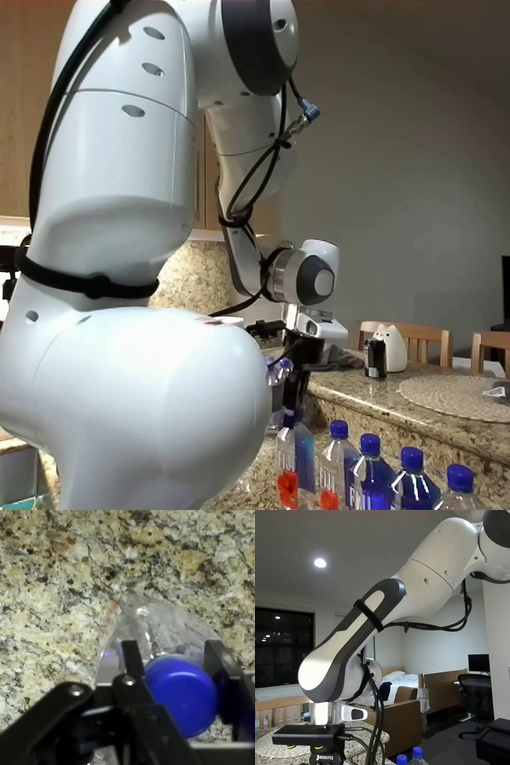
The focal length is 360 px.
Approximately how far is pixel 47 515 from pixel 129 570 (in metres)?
0.08

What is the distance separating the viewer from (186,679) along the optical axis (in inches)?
5.55

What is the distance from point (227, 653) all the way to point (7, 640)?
0.750 ft

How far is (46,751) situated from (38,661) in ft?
0.79

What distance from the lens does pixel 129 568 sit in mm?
313

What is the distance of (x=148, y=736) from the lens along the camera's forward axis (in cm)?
9.1

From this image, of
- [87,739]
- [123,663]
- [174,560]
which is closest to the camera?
[87,739]

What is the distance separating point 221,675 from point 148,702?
4.4 centimetres

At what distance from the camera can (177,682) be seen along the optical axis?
14.1 cm

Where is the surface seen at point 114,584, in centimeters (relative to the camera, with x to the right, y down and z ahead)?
(-1.1, -4.6, 31.5)

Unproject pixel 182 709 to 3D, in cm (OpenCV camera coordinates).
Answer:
(2.1, 2.8, 14.2)

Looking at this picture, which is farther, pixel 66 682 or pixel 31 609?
pixel 31 609

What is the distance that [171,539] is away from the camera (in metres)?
0.31

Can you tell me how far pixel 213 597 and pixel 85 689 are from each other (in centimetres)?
22.2

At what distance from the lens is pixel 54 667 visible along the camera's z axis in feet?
1.08

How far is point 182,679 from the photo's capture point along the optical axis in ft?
0.46

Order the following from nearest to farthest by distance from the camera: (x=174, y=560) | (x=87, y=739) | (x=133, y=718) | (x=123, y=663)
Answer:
1. (x=133, y=718)
2. (x=87, y=739)
3. (x=123, y=663)
4. (x=174, y=560)

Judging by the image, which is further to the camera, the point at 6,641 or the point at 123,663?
the point at 6,641

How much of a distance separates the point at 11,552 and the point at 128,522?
10.5cm

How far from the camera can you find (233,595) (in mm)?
316

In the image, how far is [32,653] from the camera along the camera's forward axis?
32.7 cm

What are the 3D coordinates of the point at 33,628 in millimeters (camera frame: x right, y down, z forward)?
(-85, -8, 323)

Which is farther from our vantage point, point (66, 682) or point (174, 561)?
point (174, 561)
